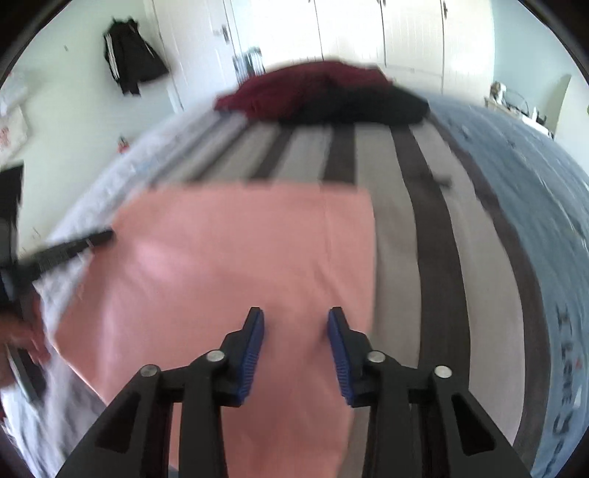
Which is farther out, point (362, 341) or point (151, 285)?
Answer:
Point (151, 285).
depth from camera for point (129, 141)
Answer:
~156.5 centimetres.
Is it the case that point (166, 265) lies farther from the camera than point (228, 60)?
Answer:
No.
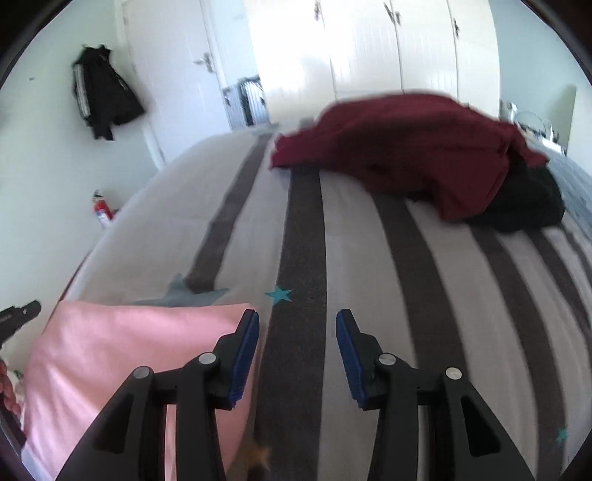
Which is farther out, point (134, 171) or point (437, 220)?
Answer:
Point (134, 171).
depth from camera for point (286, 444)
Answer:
~11.0 centimetres.
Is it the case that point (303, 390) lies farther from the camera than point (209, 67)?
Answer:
No.
